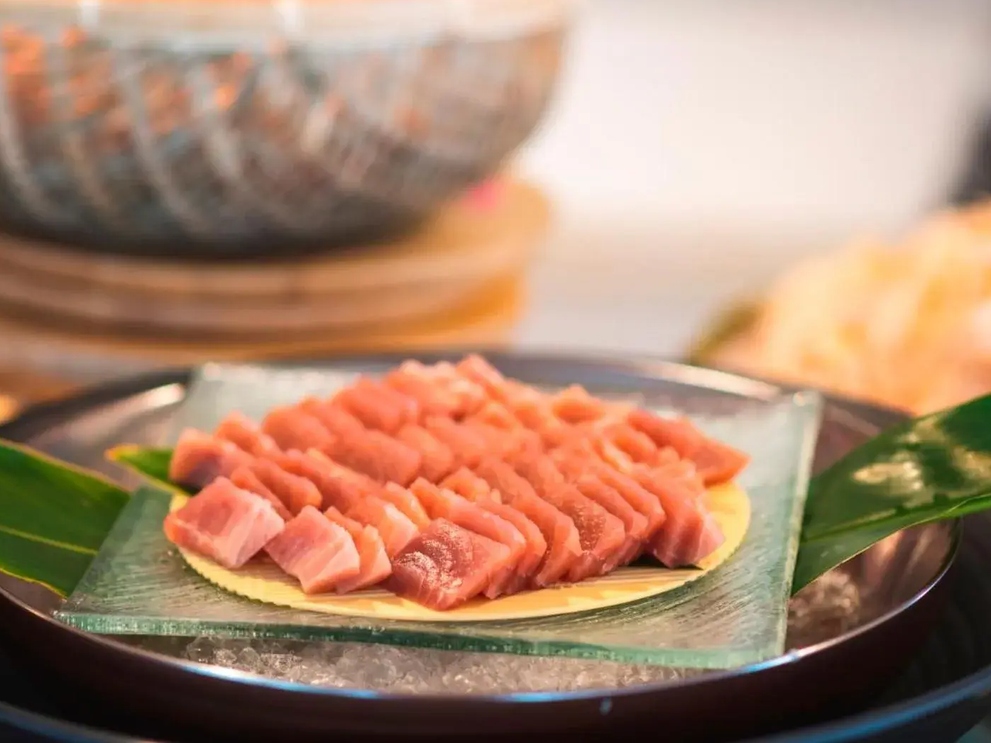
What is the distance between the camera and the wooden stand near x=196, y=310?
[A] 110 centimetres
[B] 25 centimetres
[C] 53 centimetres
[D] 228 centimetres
A

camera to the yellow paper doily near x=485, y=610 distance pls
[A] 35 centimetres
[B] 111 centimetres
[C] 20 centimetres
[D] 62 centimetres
D

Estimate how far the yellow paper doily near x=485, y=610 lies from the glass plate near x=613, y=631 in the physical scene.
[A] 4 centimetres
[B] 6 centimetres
A

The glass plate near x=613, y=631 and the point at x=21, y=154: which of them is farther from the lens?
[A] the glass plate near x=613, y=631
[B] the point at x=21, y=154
B

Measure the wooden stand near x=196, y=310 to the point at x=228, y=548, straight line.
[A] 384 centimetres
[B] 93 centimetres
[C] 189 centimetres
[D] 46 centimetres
D

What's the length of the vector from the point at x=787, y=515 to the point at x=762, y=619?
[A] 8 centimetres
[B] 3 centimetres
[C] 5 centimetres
A

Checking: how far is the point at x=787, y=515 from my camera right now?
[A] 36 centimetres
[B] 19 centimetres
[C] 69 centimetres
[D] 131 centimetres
C

